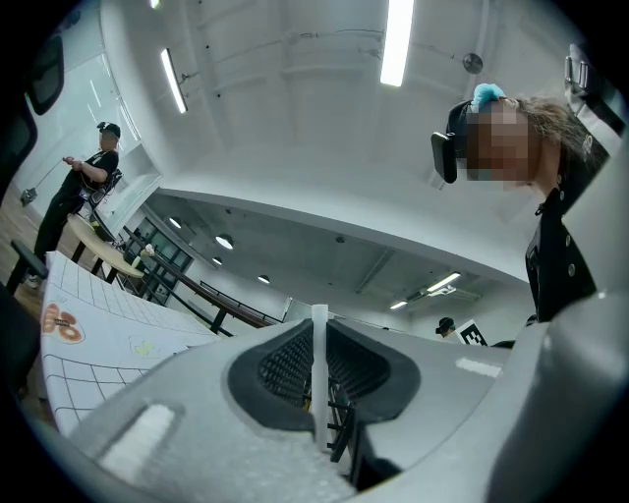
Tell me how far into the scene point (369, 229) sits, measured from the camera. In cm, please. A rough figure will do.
150 centimeters.
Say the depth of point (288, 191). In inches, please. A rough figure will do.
73 inches.
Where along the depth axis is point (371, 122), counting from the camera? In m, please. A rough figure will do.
1.75 meters.
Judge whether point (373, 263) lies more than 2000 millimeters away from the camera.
Yes.
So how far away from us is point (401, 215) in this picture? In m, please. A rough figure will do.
1.63 meters.
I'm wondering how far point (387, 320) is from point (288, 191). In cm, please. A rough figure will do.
631 centimeters.
